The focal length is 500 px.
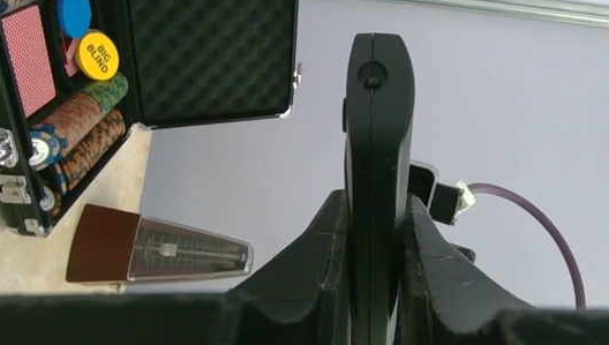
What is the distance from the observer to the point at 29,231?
487mm

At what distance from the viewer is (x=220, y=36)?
641 millimetres

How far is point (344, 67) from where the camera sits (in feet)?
2.98

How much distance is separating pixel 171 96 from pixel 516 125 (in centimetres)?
60.1

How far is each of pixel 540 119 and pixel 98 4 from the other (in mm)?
740

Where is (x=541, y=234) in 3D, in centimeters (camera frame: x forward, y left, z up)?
(84.8, -42.3, -11.3)

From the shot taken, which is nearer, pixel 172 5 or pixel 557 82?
pixel 172 5

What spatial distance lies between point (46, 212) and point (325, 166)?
1.540 ft

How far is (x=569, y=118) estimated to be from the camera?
0.88m

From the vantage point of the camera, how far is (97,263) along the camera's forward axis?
2.041ft

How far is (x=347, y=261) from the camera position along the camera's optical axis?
11.2 cm

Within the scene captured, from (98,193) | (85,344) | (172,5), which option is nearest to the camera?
(85,344)

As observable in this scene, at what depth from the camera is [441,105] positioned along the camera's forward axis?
2.921ft

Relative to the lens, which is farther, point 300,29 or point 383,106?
point 300,29

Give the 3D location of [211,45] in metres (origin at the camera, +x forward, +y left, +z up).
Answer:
(0.646, 0.116, 0.162)

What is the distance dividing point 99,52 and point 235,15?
165 millimetres

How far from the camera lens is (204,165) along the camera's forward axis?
890 mm

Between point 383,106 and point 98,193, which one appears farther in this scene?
point 98,193

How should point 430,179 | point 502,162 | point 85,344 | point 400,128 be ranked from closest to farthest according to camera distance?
point 85,344 → point 400,128 → point 430,179 → point 502,162

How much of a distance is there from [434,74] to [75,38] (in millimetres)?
602

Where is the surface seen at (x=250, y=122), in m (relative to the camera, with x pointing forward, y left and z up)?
(0.899, 0.091, 0.088)

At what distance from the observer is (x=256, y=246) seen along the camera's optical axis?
865 mm

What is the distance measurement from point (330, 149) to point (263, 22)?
303 millimetres
